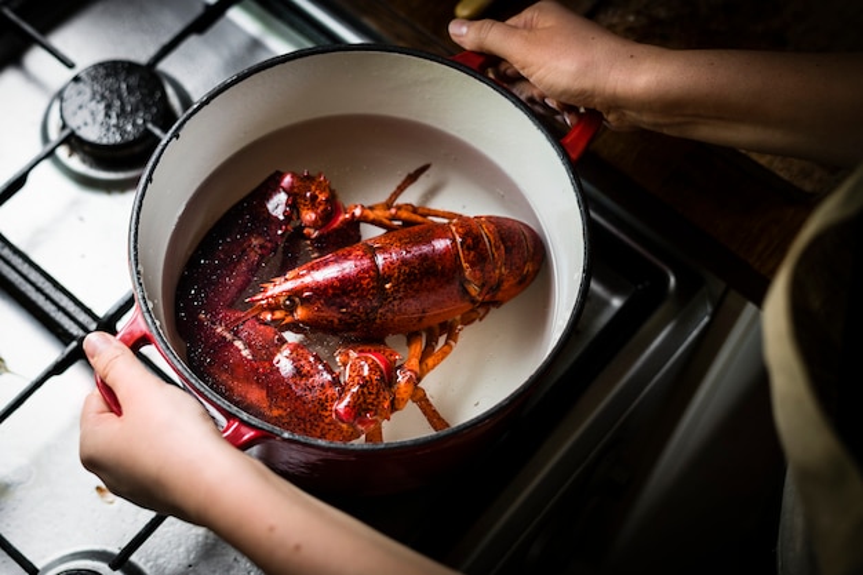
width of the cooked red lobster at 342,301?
6.8 inches
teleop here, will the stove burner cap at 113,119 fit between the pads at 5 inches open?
yes
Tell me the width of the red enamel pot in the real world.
10.9 inches
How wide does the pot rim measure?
9.5 inches
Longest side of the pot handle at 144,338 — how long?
3.7 inches
